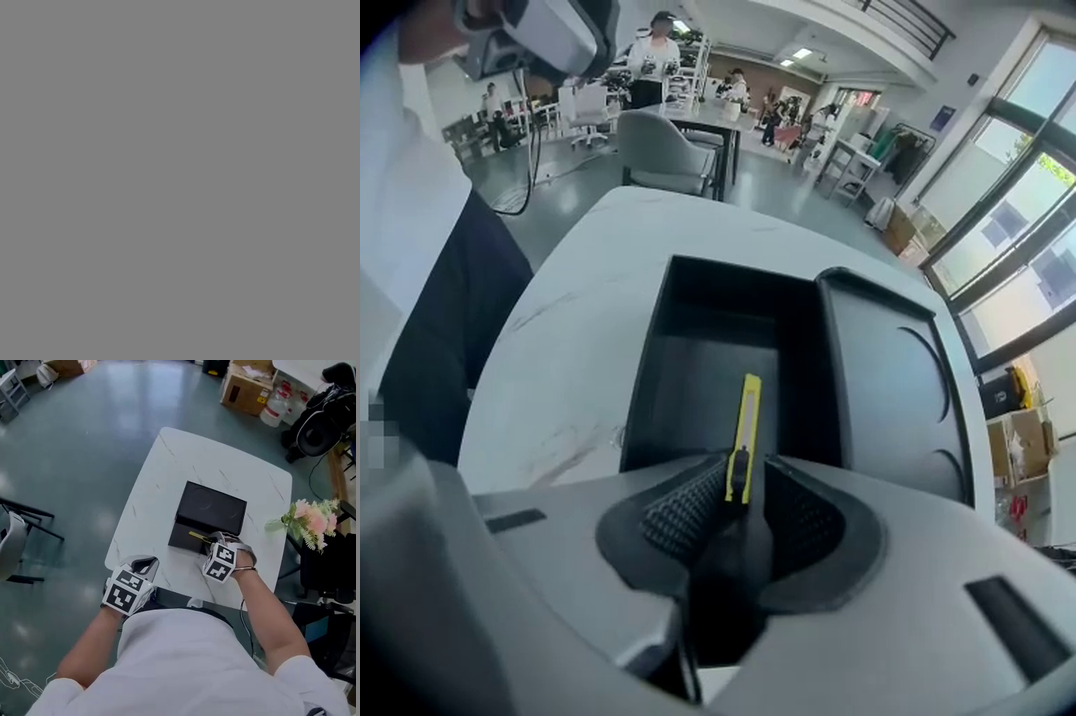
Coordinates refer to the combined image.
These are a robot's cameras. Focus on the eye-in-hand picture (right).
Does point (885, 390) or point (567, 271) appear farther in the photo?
point (567, 271)

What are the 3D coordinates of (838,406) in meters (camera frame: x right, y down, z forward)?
(0.065, 0.027, 0.103)

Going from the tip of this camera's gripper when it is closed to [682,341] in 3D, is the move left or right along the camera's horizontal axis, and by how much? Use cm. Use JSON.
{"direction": "left", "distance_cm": 3.7}

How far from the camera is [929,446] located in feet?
0.313

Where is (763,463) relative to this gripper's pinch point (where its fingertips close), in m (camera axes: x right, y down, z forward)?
(0.023, 0.026, 0.033)

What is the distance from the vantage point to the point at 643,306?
187mm

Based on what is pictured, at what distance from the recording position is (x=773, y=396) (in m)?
0.162

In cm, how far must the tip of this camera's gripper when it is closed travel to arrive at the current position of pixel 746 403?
5.1

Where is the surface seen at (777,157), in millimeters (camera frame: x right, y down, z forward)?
(912, -3499, 2724)

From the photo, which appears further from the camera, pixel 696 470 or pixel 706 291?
pixel 706 291

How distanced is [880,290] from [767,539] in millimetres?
208

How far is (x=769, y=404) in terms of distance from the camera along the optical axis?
0.521 feet

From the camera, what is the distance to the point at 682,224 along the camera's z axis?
0.246 m

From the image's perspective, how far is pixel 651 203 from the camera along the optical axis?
258 mm

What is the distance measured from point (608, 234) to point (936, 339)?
37.2 cm

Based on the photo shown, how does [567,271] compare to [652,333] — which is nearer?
[652,333]

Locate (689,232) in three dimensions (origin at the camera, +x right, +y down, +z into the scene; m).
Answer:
(-0.039, -0.154, 0.240)

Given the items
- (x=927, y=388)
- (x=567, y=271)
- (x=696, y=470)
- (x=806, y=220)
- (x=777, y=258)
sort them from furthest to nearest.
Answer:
(x=806, y=220) → (x=777, y=258) → (x=567, y=271) → (x=927, y=388) → (x=696, y=470)

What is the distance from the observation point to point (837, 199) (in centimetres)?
233.7

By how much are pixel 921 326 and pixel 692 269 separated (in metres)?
0.212

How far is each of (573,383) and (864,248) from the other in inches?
105.36

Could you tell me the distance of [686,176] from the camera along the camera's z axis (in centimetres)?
83.8

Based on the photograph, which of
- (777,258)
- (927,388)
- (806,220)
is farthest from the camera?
(806,220)

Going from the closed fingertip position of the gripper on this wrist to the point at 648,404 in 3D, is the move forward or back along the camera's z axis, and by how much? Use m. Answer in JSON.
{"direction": "forward", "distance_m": 0.023}

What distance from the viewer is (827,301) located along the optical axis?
13.1 cm

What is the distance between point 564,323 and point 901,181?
393.8cm

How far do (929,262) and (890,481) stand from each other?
11.288 ft
